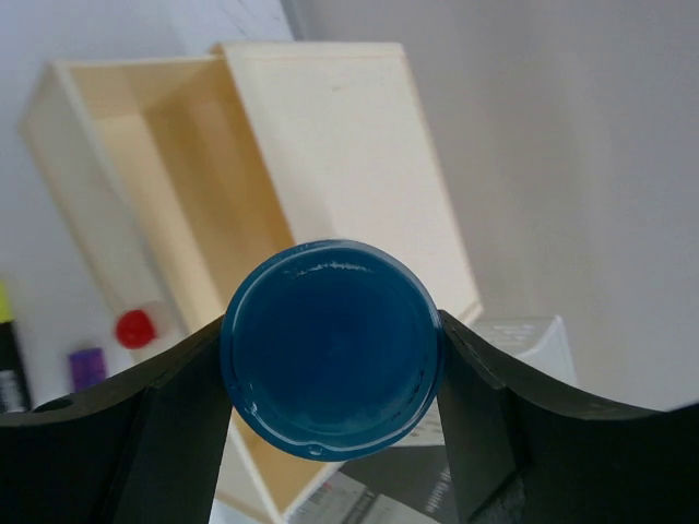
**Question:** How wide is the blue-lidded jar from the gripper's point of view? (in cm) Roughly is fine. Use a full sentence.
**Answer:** The true width of the blue-lidded jar is 6 cm.

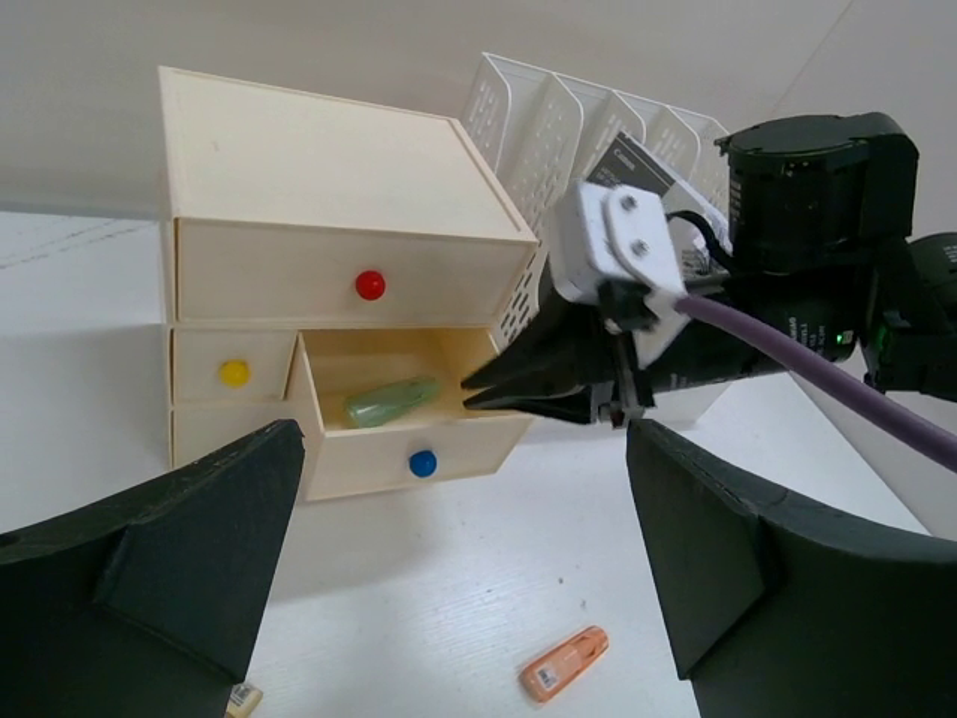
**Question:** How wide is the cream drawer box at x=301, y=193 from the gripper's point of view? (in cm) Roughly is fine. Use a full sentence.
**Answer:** The true width of the cream drawer box at x=301, y=193 is 22 cm.

